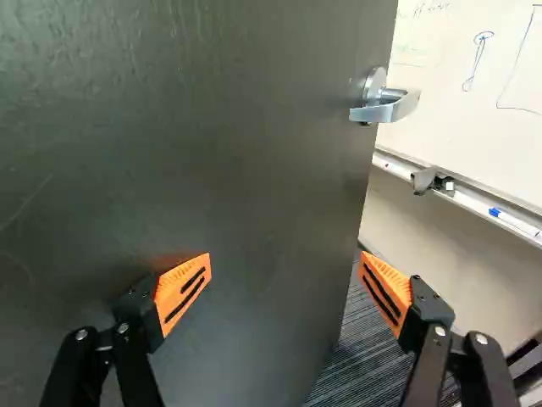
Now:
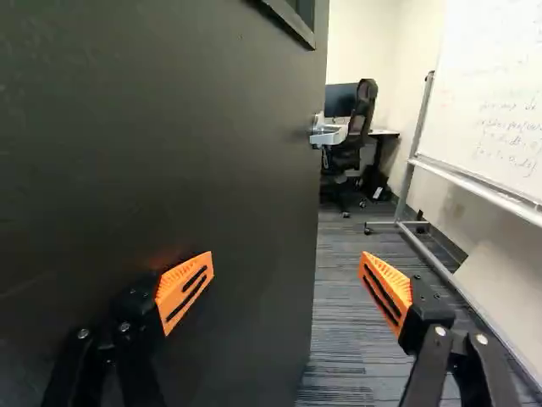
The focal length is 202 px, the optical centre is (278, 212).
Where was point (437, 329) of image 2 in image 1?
on the gripper
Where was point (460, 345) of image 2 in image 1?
on the gripper
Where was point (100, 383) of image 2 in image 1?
on the gripper
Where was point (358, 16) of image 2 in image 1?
out of view
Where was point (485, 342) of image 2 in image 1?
on the gripper
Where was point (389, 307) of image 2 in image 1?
on the gripper
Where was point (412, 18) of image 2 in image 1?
out of view
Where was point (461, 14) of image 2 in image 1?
out of view
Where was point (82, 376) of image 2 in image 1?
on the gripper
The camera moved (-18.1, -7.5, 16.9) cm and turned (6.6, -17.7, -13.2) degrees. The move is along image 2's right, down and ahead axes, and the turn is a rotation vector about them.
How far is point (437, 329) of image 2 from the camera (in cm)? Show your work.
Match in image 1: it moves with the camera, so can't triangulate
Depth by eye ~ 10.4 cm
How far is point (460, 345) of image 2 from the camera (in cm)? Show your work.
Match in image 1: it moves with the camera, so can't triangulate
Depth by eye ~ 9.9 cm
